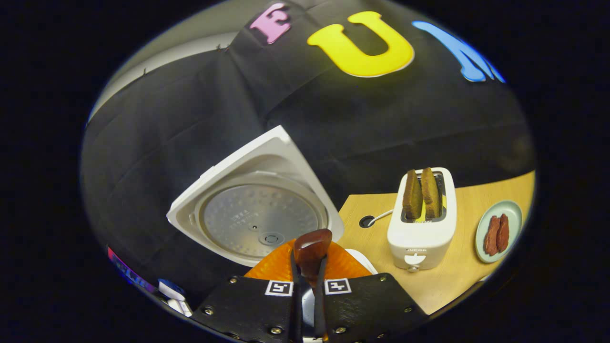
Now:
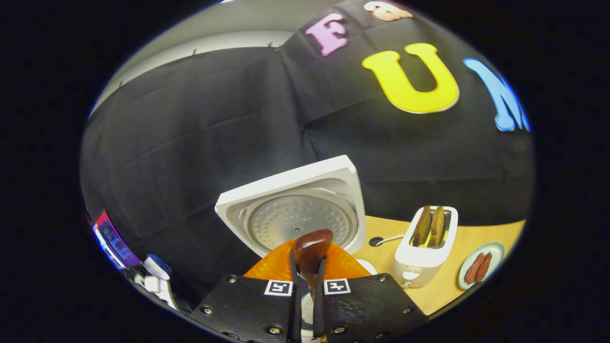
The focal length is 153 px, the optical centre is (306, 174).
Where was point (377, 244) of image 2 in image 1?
[368, 224]
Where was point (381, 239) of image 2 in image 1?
[372, 218]
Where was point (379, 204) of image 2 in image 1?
[361, 179]
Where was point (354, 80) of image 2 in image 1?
[303, 59]
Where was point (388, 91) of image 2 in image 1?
[338, 62]
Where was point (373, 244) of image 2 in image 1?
[365, 225]
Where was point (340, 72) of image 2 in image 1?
[287, 55]
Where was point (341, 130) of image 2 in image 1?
[301, 112]
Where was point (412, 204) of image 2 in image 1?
[395, 173]
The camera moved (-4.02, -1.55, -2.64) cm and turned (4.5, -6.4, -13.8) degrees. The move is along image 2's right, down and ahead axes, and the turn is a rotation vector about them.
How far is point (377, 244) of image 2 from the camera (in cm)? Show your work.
Match in image 1: (368, 224)
Lens distortion: too large to triangulate
Depth ≈ 42.2 cm
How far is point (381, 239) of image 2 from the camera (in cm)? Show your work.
Match in image 1: (372, 218)
Lens distortion: too large to triangulate
Depth ≈ 43.7 cm
